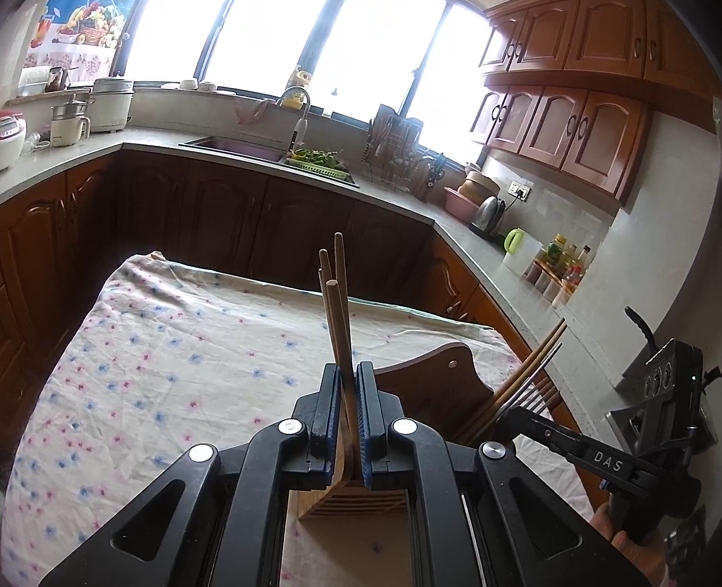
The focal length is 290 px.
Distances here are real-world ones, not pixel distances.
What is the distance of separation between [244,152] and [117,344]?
4.329 feet

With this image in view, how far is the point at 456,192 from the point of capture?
1504mm

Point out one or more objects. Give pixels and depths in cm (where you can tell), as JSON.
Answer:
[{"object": "grey counter", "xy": [397, 196]}, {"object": "metal fork", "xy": [533, 392]}, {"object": "sink", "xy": [237, 147]}, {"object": "floral cloth", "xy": [171, 356], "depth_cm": 28.3}, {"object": "wooden utensil holder", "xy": [355, 502], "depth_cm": 17.5}]

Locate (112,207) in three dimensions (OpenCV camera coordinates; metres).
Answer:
(-1.085, -0.389, 0.889)

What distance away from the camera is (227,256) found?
46.70 inches

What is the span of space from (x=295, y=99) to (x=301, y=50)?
435 mm

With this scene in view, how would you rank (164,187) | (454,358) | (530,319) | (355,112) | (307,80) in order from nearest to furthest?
(454,358) → (530,319) → (164,187) → (307,80) → (355,112)

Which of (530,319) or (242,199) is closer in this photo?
(530,319)

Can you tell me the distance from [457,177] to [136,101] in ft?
6.748

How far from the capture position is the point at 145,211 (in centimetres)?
98.3

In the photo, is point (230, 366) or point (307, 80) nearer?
point (230, 366)

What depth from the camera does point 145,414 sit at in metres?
0.212

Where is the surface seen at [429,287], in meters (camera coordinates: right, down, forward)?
(0.276, -0.024, 1.159)

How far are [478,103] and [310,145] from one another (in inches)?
42.85

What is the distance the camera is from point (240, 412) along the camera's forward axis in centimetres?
27.0

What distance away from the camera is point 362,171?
1446mm

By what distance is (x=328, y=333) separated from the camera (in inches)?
16.99

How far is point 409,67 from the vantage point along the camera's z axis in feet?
4.641
